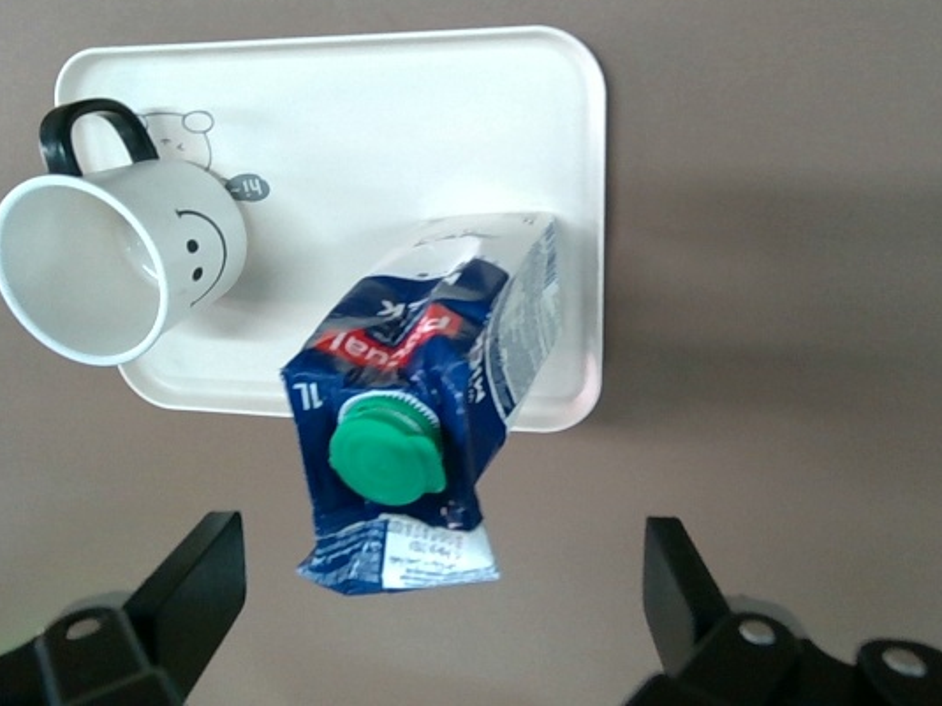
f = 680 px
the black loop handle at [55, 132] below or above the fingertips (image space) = above
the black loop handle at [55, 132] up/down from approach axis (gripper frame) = up: 4.5 in
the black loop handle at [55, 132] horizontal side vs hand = left
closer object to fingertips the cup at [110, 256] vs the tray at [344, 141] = the tray
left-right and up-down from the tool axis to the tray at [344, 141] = left: 2.7 in; up: 4.5 in
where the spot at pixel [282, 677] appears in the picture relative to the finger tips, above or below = below
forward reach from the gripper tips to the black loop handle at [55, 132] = 6.6 in
